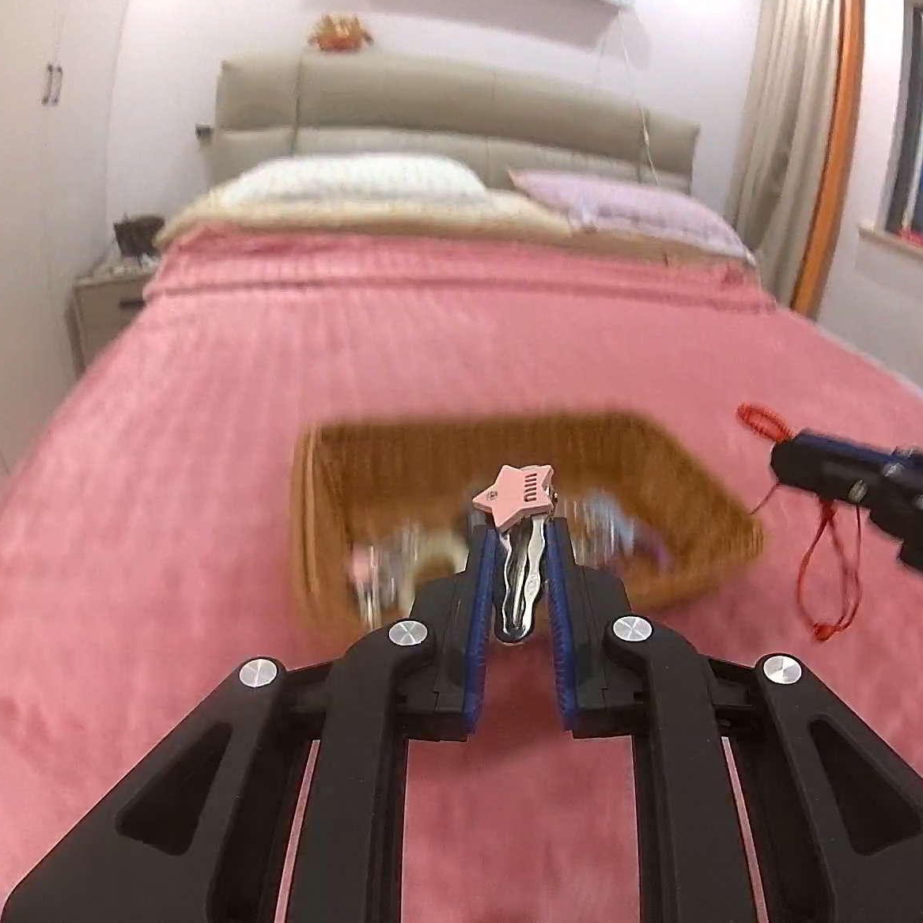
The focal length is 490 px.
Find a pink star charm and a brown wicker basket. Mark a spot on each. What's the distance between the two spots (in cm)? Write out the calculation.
Pink star charm: pixel (520, 493), depth ≈ 12.9 cm
Brown wicker basket: pixel (362, 478), depth ≈ 33.7 cm
Difference across the image ≈ 11.7 cm
Depth difference = 33.7 − 12.9 = 20.8 cm
Straight-line distance = √(difference across the image² + depth difference²) = √(11.7² + 20.8²) = 23.9 cm
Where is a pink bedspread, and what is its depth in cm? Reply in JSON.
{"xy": [125, 571], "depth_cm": 23.4}
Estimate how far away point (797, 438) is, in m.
0.159
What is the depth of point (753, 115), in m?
1.911
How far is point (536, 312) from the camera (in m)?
0.843
